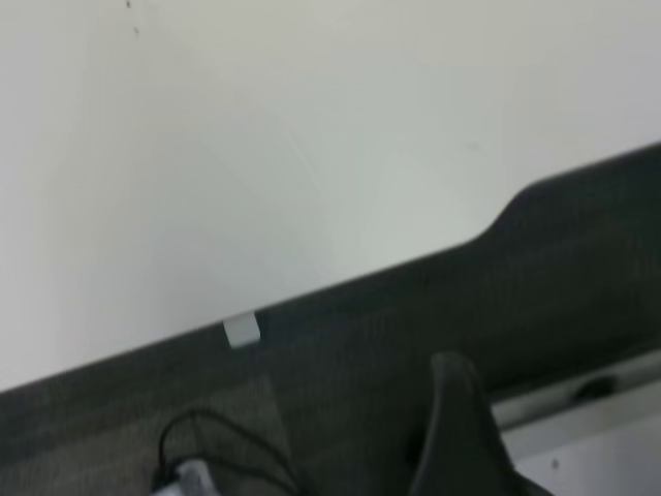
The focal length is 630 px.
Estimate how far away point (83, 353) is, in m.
0.44
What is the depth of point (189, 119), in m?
0.46
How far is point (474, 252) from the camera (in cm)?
137.4
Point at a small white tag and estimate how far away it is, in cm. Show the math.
Location: (242, 329)
Endpoints: (227, 334), (259, 325)
Apparent size = √((259 − 227)² + (334 − 325)²) = 33 px
Physical size ≈ 7.3 cm
Depth = focal length × physical size ÷ apparent size = 630 × 7.3 ÷ 33 = 139.4 cm
